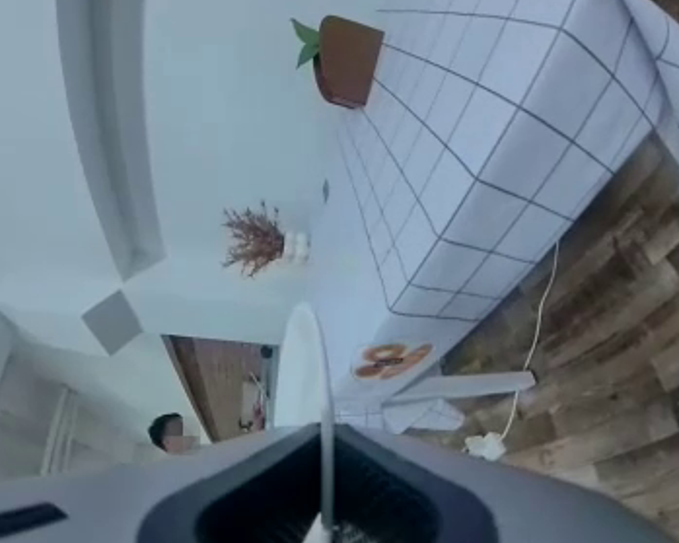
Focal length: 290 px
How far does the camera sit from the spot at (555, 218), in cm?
Depth: 27.0 cm.
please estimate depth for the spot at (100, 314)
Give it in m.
Estimated at 1.032 m.
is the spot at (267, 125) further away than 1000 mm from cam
no
